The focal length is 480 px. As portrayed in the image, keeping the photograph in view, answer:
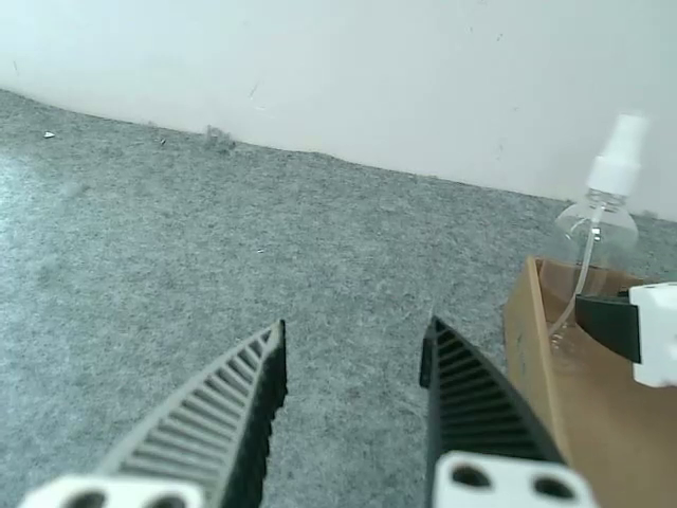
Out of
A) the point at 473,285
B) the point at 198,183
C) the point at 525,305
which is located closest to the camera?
the point at 525,305

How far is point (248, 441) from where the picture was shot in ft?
0.28

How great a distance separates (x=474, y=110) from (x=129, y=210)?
30.6cm

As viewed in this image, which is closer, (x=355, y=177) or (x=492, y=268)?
(x=492, y=268)

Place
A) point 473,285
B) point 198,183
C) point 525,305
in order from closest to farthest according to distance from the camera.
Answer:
point 525,305
point 473,285
point 198,183

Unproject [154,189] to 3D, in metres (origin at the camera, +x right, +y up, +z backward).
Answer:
(-0.159, 0.058, -0.414)

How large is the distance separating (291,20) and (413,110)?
0.424 ft

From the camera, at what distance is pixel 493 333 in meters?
0.33

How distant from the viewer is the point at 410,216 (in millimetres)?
417

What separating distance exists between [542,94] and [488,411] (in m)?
0.38

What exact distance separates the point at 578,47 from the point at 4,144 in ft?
1.67

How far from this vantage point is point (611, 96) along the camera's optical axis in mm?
394

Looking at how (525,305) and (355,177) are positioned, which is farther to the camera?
(355,177)

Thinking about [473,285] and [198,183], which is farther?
[198,183]

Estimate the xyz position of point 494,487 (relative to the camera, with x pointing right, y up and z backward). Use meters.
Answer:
(0.023, -0.035, -0.072)

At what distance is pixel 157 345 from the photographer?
0.29 meters

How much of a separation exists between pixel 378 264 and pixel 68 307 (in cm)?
21.6

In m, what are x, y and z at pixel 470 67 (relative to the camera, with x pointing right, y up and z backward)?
(0.109, 0.158, -0.399)

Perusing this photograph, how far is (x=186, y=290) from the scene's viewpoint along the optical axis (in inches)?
13.04

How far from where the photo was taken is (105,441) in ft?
0.82

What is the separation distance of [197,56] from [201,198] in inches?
5.39

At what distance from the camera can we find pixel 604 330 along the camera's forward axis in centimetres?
22.9

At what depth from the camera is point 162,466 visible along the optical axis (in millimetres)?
78
